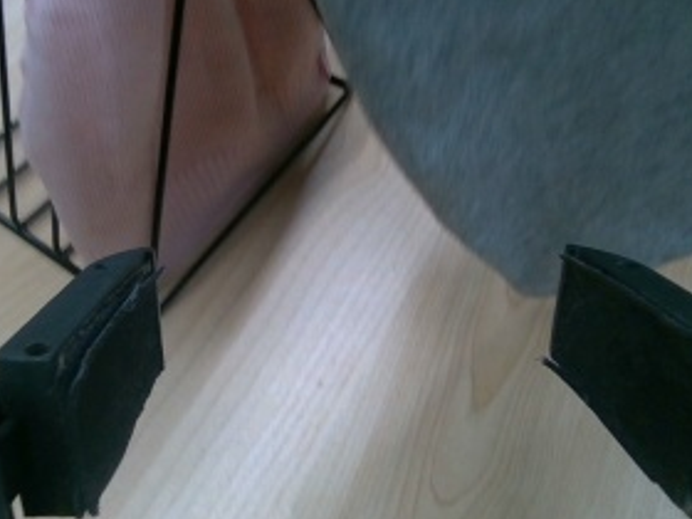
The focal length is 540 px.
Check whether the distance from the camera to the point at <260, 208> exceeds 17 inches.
no
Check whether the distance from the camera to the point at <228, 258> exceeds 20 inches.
no
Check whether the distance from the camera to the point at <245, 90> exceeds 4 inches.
yes
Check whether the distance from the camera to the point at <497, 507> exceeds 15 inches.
no
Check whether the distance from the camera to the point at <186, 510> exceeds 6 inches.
yes
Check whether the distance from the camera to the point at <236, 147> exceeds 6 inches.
yes
